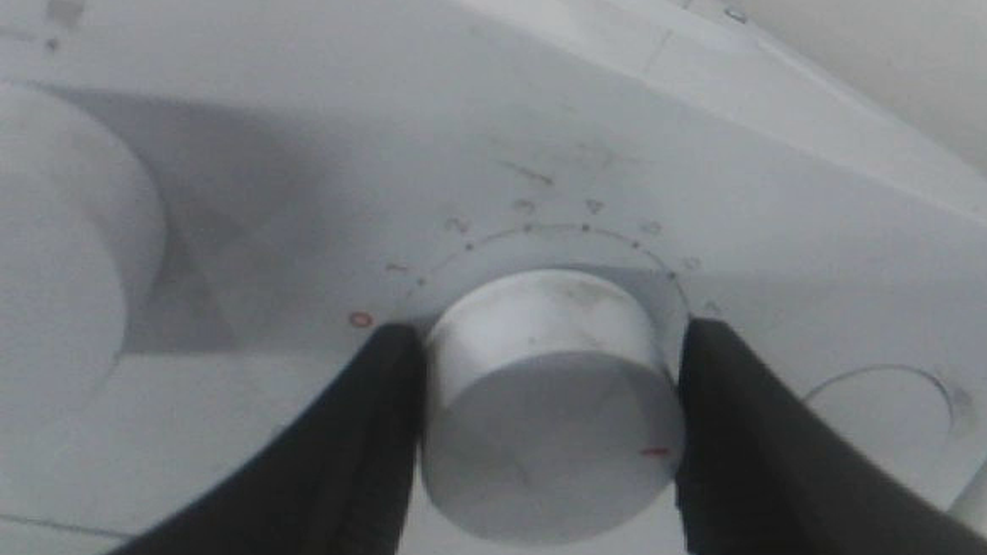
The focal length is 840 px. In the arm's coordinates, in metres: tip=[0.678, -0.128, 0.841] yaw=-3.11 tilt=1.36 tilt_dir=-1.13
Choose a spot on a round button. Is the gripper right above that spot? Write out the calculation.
Round button: pixel (882, 406)
Spot straight below the gripper: (543, 389)
Error right in the picture ≈ 0.008 m
Error up in the picture ≈ 0.009 m (measured parallel to the ground, though from here the point appears below the landing spot)
Picture right, in the arm's axes = (cos(yaw), sin(yaw)) = (cos(-3.11), sin(-3.11)) = (-1.000, -0.032)
Picture up, in the arm's axes = (-sin(yaw), cos(yaw)) = (0.032, -1.000)
Move = error right · picture right + error up · picture up = 0.008 · (-1.000, -0.032) + 0.009 · (0.032, -1.000) = (-0.008, -0.009) m
Target = tip + move = (0.678, -0.128) + (-0.008, -0.009) = (0.670, -0.137) m
Distance to move = √((-0.008)² + (-0.009)²) = 0.012 m
Lined up (within 0.02 m)? 0.012 < 0.02, so yes
